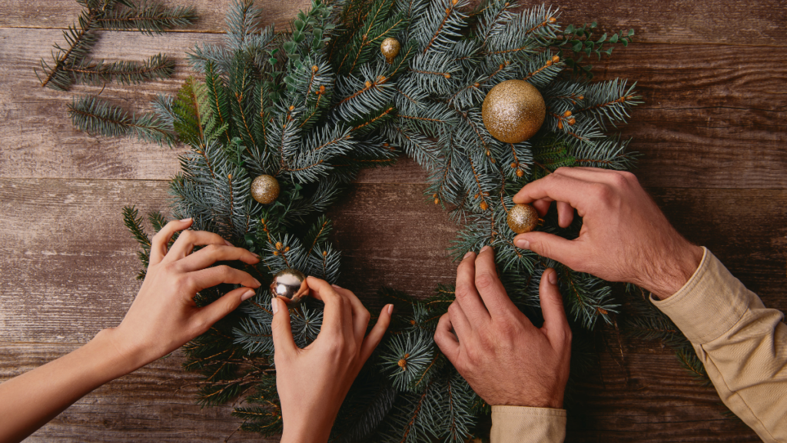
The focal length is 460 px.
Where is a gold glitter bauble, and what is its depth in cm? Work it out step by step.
Pixel: (513, 111)
Edge pixels: (487, 130), (539, 92)
Apparent size = √((539 − 487)² + (130 − 92)²) = 64 px
True size ≈ 5.8 cm
Distance = focal length × true size / apparent size = 460 × 5.8 / 64 = 41.7 cm
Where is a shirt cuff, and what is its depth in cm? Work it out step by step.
Pixel: (707, 302)
Edge pixels: (680, 328), (732, 275)
Apparent size = √((732 − 680)² + (328 − 275)²) = 74 px
True size ≈ 6.9 cm
Distance = focal length × true size / apparent size = 460 × 6.9 / 74 = 42.9 cm
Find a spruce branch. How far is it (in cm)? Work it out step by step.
Pixel: (116, 121)
Edge pixels: (68, 108), (172, 136)
Apparent size = √((172 − 68)² + (136 − 108)²) = 108 px
True size ≈ 12.2 cm
Distance = focal length × true size / apparent size = 460 × 12.2 / 108 = 52.0 cm
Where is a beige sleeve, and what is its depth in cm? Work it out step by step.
Pixel: (527, 424)
Edge pixels: (492, 424), (565, 424)
Apparent size = 565 − 492 = 73 px
True size ≈ 6.8 cm
Distance = focal length × true size / apparent size = 460 × 6.8 / 73 = 42.8 cm
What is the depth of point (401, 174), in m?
0.538
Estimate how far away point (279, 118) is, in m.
0.450
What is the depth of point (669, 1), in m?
0.549
